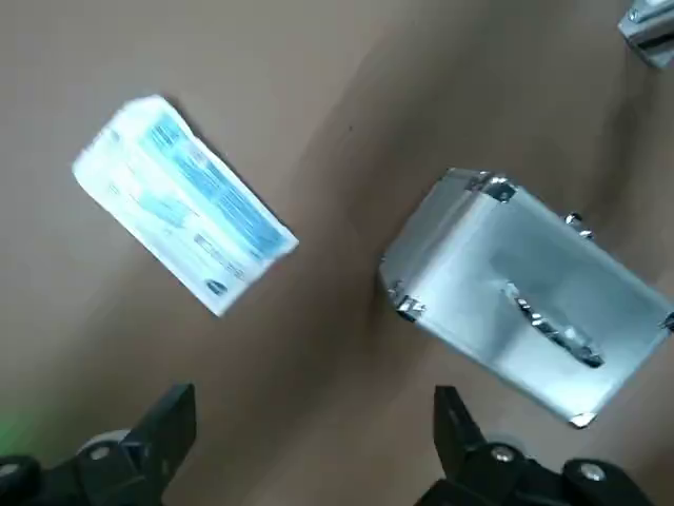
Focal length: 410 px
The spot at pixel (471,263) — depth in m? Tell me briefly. 0.368 m, roughly.
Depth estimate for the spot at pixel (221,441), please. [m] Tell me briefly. It's about 0.580 m away.
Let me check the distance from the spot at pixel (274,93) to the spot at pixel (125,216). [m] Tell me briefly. 0.230 m
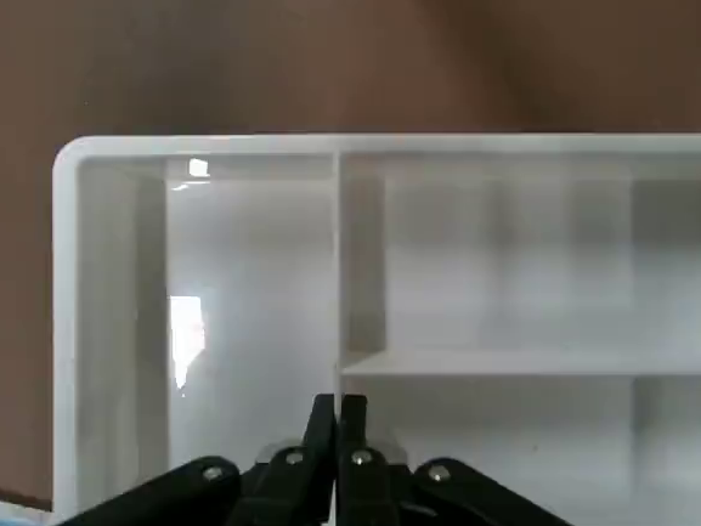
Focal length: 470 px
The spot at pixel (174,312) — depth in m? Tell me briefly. 0.181 m, roughly.
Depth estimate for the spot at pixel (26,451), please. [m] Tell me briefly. It's about 0.318 m away.
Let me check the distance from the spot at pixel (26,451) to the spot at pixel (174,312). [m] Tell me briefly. 0.229 m
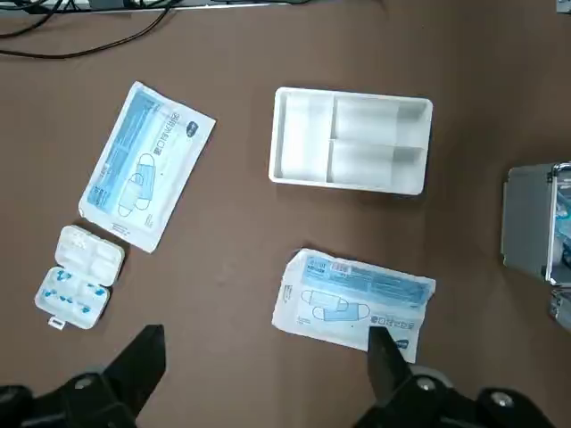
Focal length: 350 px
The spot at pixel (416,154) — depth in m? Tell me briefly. 0.541 m, roughly.
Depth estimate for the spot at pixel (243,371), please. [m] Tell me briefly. It's about 0.592 m away.
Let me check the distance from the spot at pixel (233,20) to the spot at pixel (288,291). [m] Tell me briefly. 0.446 m
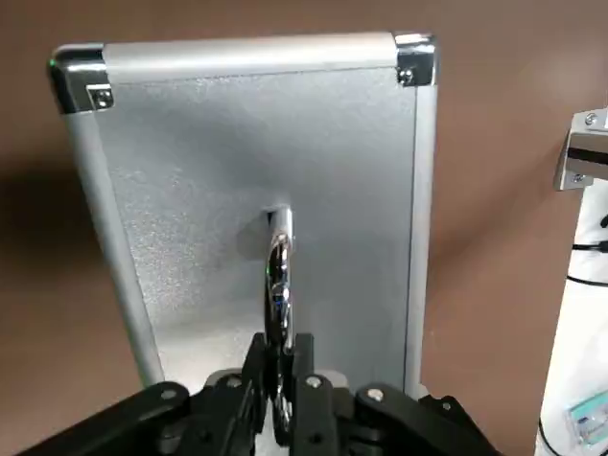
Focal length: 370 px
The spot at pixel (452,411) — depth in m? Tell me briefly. 0.251 m, roughly.
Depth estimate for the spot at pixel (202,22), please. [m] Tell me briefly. It's about 0.270 m away.
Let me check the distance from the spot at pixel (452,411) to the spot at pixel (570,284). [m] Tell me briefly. 0.302 m
